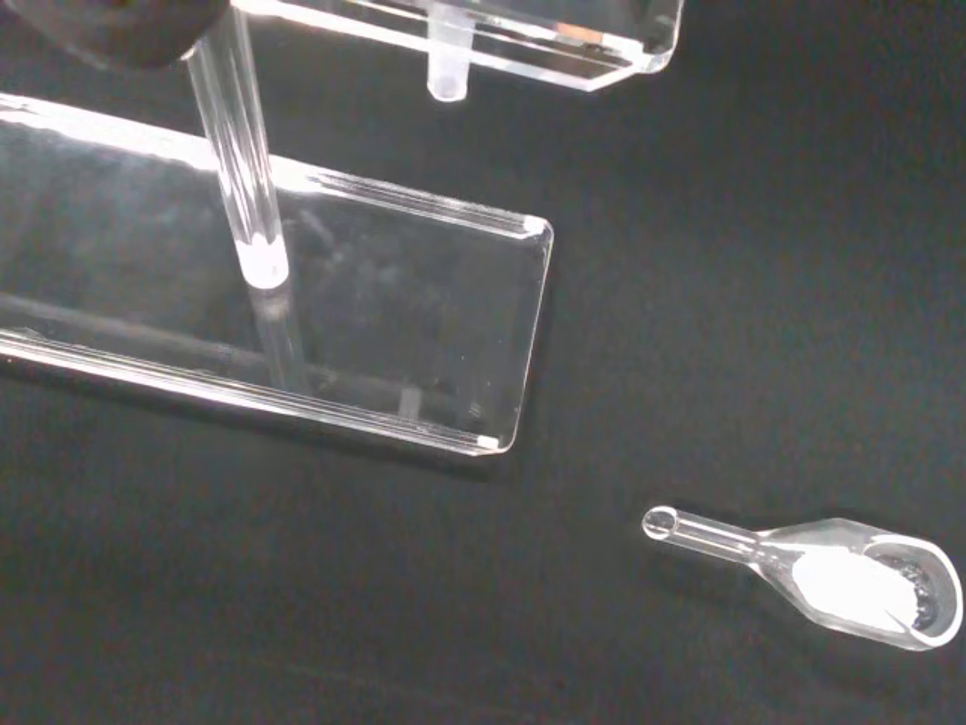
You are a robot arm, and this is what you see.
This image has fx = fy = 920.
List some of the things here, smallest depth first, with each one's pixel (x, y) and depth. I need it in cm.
clear plastic scoop: [846, 576]; 31.0 cm
clear plastic tray: [405, 314]; 33.4 cm

